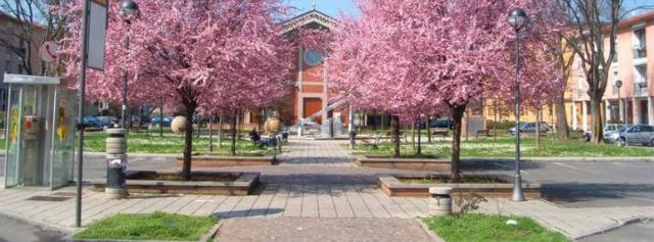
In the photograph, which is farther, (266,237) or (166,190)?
(166,190)

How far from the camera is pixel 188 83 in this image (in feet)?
41.7

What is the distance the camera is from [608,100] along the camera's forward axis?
59.7 metres

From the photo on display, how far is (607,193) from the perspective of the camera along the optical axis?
1488 cm

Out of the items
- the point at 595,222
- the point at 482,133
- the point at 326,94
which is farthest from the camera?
the point at 326,94

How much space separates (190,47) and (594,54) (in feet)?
98.8

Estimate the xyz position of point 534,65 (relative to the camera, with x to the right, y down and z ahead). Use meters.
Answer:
(4.35, -1.15, 13.52)

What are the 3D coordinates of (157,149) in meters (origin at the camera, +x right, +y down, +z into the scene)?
(-7.54, 1.28, 28.81)

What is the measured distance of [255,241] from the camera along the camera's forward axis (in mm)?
8211

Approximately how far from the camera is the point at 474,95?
12.8 m

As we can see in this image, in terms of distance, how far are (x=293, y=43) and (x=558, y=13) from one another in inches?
241

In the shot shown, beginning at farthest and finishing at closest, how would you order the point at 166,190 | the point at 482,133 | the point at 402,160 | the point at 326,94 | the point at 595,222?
the point at 326,94 > the point at 482,133 > the point at 402,160 > the point at 166,190 > the point at 595,222

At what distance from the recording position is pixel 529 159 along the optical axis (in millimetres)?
26578

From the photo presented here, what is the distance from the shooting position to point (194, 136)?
45844 millimetres

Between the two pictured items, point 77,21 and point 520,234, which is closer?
point 520,234

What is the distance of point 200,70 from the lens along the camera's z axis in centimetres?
1187

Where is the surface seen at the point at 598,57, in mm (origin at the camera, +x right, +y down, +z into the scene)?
(15278, -3568, 36375)

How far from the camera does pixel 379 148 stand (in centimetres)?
3206

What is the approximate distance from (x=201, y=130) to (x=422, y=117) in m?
38.2

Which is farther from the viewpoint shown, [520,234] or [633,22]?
[633,22]

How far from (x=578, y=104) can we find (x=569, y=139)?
25.8 m

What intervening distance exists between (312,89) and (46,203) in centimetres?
5788

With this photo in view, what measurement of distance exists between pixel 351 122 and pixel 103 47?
25.8 m
